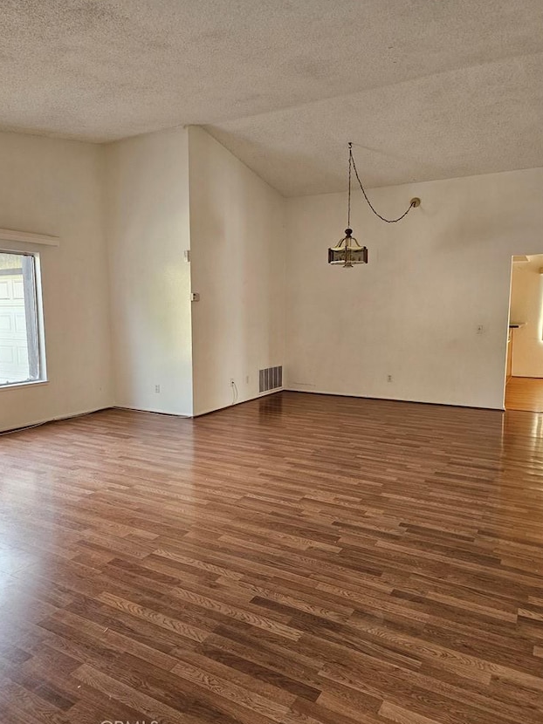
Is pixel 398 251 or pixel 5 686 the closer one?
pixel 5 686

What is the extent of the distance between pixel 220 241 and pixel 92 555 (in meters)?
4.58

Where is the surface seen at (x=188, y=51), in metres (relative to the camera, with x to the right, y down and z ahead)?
(-0.65, -2.43, 3.72)

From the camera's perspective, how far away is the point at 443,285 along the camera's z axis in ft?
22.3

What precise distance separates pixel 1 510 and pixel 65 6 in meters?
3.34

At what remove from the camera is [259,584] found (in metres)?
2.33

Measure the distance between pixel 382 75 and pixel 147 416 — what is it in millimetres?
4554

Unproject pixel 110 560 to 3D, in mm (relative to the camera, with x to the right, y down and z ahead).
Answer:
(-873, 1077, 2553)

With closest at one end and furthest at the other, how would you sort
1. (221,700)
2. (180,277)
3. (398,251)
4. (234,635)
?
(221,700) → (234,635) → (180,277) → (398,251)

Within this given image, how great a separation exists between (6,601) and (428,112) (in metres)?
5.62

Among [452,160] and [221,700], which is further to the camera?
[452,160]

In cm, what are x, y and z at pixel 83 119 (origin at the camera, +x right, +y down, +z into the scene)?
(-199, -257, 501)

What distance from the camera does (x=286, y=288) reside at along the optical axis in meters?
7.98

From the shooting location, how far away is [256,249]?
23.5ft

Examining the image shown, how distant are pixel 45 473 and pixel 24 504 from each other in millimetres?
682

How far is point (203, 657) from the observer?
1.83 meters

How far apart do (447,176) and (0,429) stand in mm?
6498

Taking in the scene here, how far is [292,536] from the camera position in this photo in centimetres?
282

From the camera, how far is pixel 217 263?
626 cm

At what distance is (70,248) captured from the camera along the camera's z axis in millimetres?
5908

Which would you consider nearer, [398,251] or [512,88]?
[512,88]

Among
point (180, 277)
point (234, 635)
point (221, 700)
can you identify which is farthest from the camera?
point (180, 277)

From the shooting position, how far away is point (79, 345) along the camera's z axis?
20.0ft
